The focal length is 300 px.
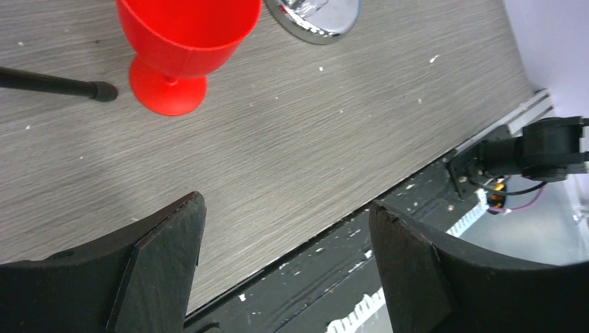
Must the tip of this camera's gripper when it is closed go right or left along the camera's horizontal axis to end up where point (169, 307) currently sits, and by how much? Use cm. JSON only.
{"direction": "left", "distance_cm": 4.1}

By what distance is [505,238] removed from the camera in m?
0.551

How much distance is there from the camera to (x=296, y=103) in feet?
1.231

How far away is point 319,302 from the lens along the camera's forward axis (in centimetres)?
36.2

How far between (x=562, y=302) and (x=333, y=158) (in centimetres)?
34.8

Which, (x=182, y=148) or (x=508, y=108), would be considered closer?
(x=182, y=148)

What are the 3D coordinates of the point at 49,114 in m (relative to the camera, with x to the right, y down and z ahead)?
(-0.215, -0.047, 0.261)

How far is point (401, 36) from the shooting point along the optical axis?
1.556 ft

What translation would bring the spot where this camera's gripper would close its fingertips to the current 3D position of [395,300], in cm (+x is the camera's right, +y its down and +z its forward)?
(4.1, 3.2, -3.7)

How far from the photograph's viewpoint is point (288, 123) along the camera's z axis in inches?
14.49

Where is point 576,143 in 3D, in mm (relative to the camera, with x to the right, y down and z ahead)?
(382, -32, 401)

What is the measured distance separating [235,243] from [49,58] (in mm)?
244

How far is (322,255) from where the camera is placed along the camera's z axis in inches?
14.67

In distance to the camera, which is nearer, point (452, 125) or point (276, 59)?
point (276, 59)

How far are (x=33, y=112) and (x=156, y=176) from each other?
11.3 cm

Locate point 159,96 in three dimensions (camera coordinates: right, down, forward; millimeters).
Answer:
(-135, -71, 298)

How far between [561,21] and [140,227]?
32.86 inches

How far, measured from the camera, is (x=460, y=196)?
1.628 ft

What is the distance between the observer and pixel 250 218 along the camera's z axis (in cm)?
33.5

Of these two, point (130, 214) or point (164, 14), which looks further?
point (130, 214)

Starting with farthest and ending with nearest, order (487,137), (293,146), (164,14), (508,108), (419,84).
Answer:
(508,108) → (487,137) → (419,84) → (293,146) → (164,14)

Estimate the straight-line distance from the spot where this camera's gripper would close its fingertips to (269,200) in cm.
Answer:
20.1

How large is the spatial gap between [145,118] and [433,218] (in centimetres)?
42.1

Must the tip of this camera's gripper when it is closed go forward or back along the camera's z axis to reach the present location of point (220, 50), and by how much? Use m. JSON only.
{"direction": "forward", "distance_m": 0.020}

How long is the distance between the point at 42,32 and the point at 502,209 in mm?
699

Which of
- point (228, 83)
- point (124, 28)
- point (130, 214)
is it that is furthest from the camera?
point (228, 83)

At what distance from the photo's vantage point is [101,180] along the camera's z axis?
0.900 feet
